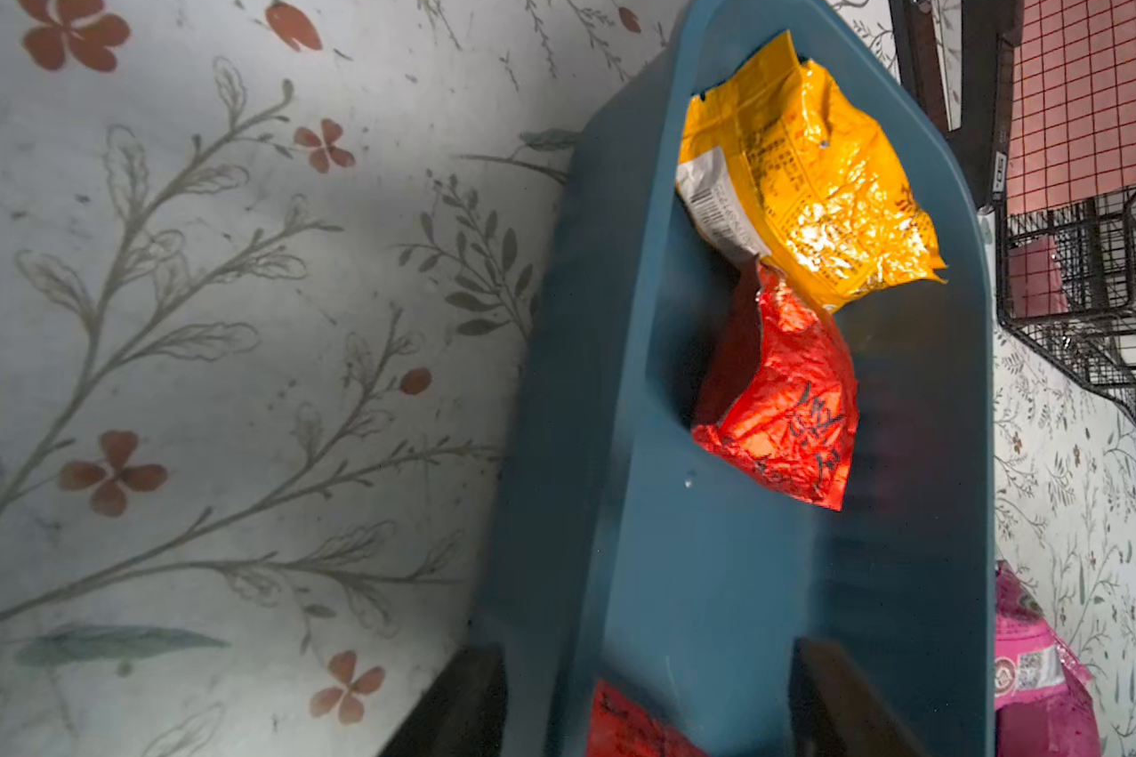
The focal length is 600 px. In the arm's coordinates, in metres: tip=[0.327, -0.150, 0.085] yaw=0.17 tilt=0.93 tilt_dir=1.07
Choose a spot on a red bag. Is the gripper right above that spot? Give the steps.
Red bag: pixel (774, 414)
Spot straight below the gripper: (554, 641)
Offset right in the image ≈ 0.079 m
Offset up in the image ≈ 0.045 m
Image right, in the arm's axes = (cos(yaw), sin(yaw)) = (cos(0.17), sin(0.17)) = (0.986, 0.169)
Image up, in the arm's axes = (-sin(yaw), cos(yaw)) = (-0.169, 0.986)
Move = offset right × image right + offset up × image up = 0.079 × (0.986, 0.169) + 0.045 × (-0.169, 0.986) = (0.070, 0.058) m
Target = tip + move = (0.327, -0.150) + (0.070, 0.058) = (0.397, -0.092) m
Distance to move = √(0.070² + 0.058²) = 0.091 m
Lined up (within 0.02 m)? 0.091 ≥ 0.02, so no
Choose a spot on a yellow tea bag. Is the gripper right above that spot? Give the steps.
Yellow tea bag: pixel (792, 181)
Spot straight below the gripper: (554, 641)
Offset right in the image ≈ 0.075 m
Offset up in the image ≈ 0.109 m
Image right, in the arm's axes = (cos(yaw), sin(yaw)) = (cos(0.17), sin(0.17)) = (0.986, 0.169)
Image up, in the arm's axes = (-sin(yaw), cos(yaw)) = (-0.169, 0.986)
Move = offset right × image right + offset up × image up = 0.075 × (0.986, 0.169) + 0.109 × (-0.169, 0.986) = (0.056, 0.120) m
Target = tip + move = (0.327, -0.150) + (0.056, 0.120) = (0.383, -0.030) m
Distance to move = √(0.056² + 0.120²) = 0.132 m
Lined up (within 0.02 m)? 0.132 ≥ 0.02, so no
